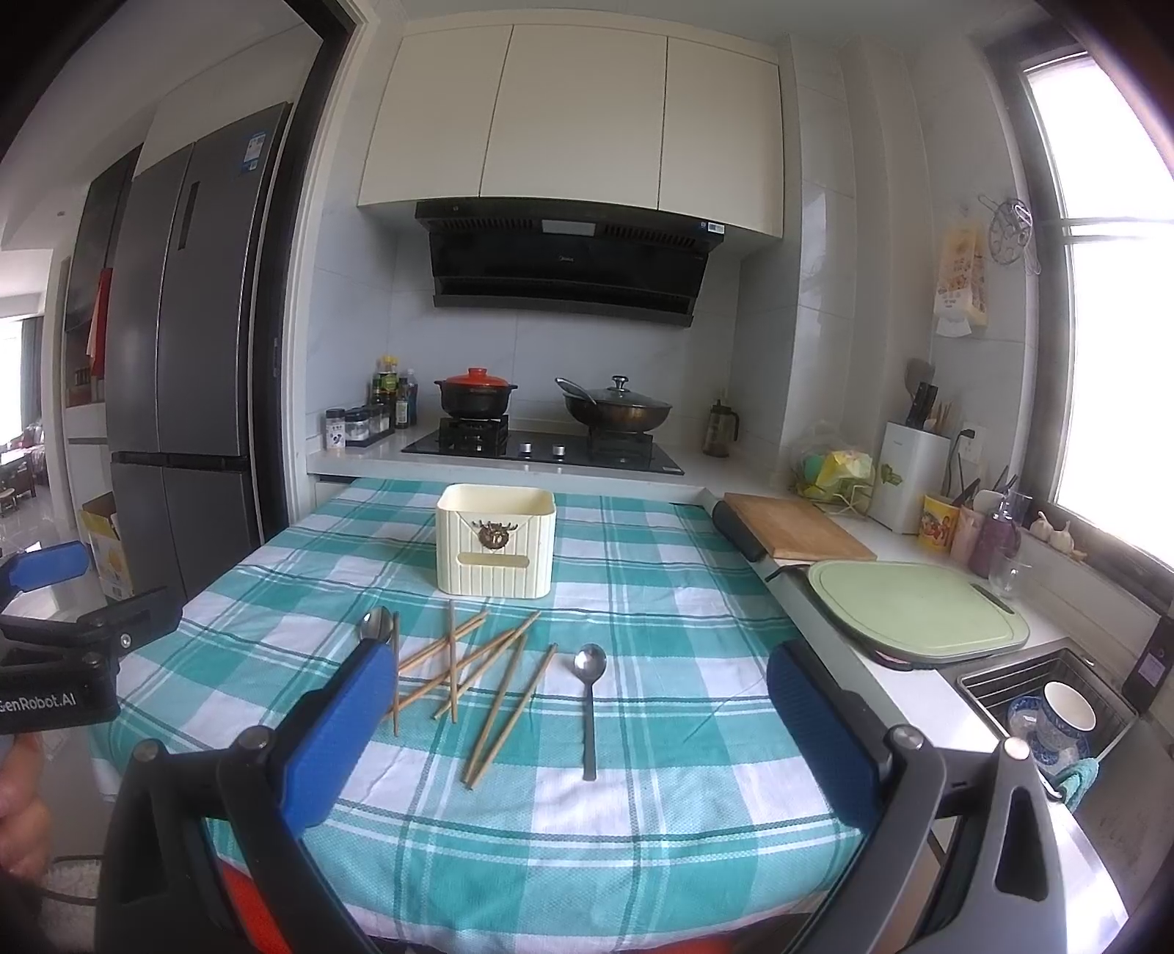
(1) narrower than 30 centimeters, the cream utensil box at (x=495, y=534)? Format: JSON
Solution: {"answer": true}
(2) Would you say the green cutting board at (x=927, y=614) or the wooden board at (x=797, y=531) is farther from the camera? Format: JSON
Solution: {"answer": "wooden board"}
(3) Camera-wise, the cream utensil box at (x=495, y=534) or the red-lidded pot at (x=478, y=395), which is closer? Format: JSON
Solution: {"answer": "cream utensil box"}
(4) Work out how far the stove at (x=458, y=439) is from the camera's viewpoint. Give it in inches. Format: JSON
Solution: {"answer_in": 50.0}
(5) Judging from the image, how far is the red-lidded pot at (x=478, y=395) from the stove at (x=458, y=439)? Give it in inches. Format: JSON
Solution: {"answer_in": 5.4}
